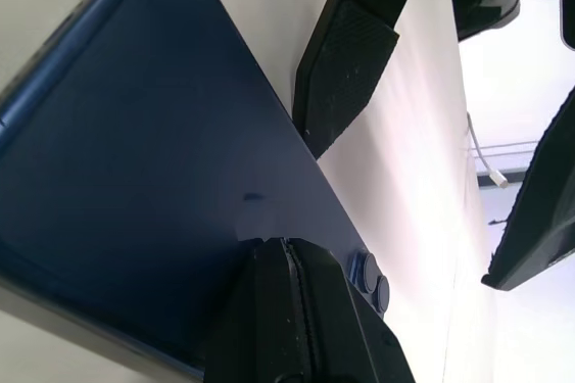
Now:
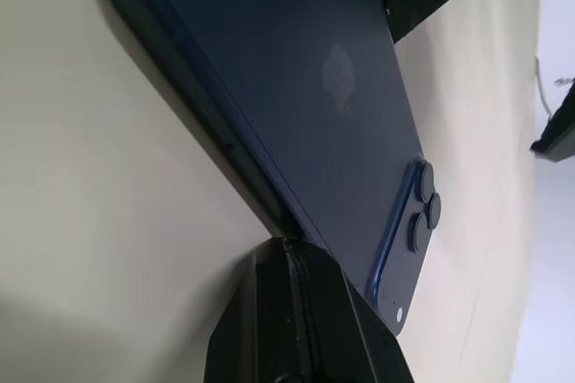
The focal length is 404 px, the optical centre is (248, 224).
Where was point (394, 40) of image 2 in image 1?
[316, 156]
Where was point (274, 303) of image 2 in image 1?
on the gripper
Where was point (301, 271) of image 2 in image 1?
on the gripper
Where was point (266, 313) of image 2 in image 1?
on the gripper
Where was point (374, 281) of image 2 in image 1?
out of view
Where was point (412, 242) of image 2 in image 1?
hidden
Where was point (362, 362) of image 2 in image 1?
on the gripper
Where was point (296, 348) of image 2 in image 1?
on the gripper
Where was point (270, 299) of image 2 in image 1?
on the gripper
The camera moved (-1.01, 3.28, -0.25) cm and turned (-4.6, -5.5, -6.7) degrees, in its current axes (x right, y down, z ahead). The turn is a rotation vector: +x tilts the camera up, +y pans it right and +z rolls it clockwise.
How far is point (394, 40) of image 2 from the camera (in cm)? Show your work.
In image 1: (316, 156)
Lens distortion: small
Corrected for the turn = (316, 156) rotated by (4.6, 5.5, 6.7) degrees = (368, 131)
Disparity in y = 131 - 40 = 91 px
Pixels from centre = 131 - 224 = -93 px
Depth = (focal length × move down - pixels from centre × move ahead) / disparity = (404 × 3.28 - (-93) × (-0.25)) / 91 = (1325.12 - 23.25) / 91 = 1301.87 / 91 = 14.3 cm
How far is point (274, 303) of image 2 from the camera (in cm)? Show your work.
In image 1: it moves with the camera, so can't triangulate
Estimated depth ≈ 6.9 cm
